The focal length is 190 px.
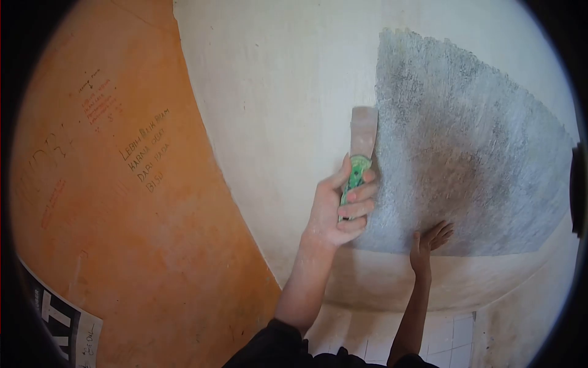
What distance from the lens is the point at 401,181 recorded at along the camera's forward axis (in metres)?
0.328

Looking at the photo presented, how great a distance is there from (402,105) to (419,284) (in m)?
0.414

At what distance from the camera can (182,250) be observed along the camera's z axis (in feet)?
1.094

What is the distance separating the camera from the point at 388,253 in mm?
521

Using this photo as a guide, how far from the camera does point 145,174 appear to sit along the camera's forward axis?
0.768ft

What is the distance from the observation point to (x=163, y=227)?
283 mm

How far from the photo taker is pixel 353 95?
247 mm

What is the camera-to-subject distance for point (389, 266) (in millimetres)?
573

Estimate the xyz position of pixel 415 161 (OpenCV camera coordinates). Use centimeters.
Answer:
(21.1, -5.1, 28.7)

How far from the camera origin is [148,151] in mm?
233

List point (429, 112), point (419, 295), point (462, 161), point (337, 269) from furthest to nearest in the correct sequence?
point (337, 269), point (419, 295), point (462, 161), point (429, 112)

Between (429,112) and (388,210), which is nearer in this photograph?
(429,112)

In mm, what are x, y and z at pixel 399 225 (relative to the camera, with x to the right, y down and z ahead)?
(253, 86, 413)

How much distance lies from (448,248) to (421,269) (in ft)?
0.557

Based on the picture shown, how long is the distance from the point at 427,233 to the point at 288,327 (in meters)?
0.399

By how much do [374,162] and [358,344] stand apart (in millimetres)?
1519

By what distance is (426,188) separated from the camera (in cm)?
31.7

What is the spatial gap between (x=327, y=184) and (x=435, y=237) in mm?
365

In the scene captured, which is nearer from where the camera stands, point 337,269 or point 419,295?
point 419,295

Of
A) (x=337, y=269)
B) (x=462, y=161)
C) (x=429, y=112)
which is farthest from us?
(x=337, y=269)

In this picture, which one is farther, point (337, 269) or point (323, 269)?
point (337, 269)

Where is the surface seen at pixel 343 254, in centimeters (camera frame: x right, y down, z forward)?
(15.5, 21.5, 58.9)

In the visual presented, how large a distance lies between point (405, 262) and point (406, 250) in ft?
0.286
